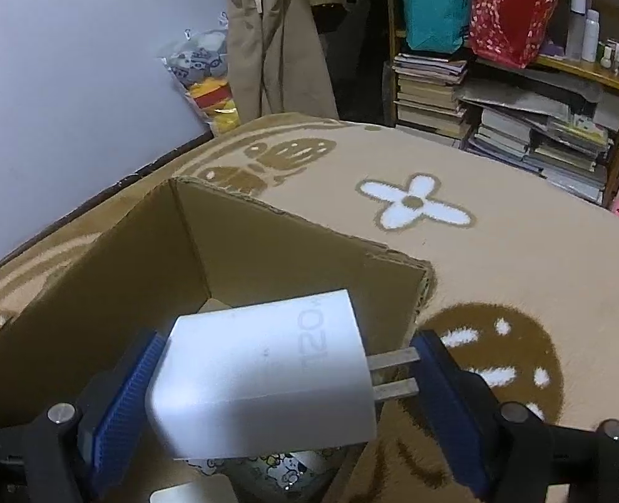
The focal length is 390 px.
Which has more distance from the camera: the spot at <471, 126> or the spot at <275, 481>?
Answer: the spot at <471, 126>
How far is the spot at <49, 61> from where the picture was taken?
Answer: 79.3 cm
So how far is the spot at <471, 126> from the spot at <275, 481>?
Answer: 104.1 cm
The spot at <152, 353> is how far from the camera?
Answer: 9.8 cm
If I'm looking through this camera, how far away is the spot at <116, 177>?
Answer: 112.9 cm
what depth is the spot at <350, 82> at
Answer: 112.3 cm
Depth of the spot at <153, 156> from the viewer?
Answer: 119.9 cm
